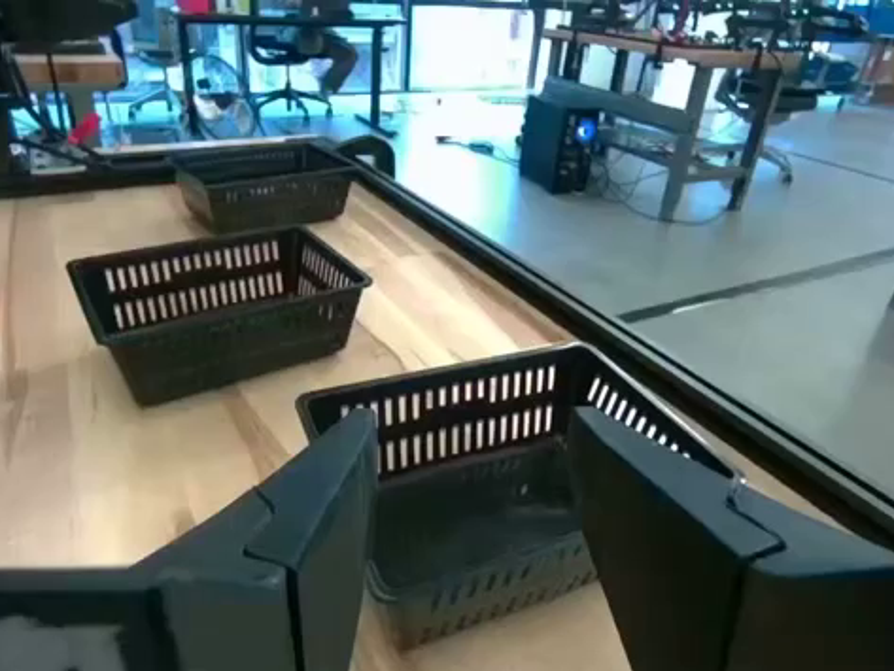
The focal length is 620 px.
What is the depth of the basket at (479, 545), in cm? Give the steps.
True size ≈ 10.9 cm
Opposite edges: (486, 361), (567, 591)
Size in the image = sqrt((567 - 486)^2 + (591 - 361)^2) = 244 px
Depth = focal length * true size / size in the image = 620 * 10.9 / 244 = 27.7 cm
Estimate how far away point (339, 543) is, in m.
0.08
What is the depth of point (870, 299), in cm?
251.0
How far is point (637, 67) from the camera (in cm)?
367.2
